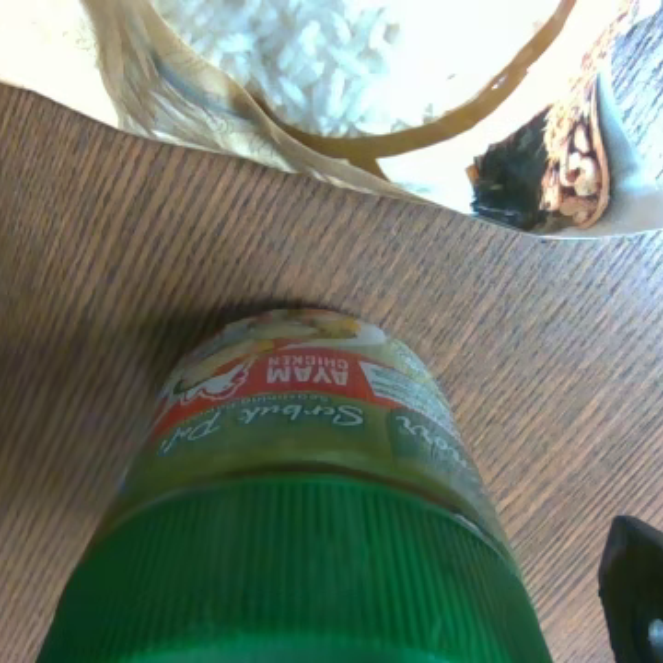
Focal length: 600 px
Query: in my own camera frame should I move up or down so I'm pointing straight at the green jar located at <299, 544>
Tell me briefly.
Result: Up.
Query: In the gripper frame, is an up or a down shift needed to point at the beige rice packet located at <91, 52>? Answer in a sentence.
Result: Move up.
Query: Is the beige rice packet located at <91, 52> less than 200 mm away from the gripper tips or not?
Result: Yes
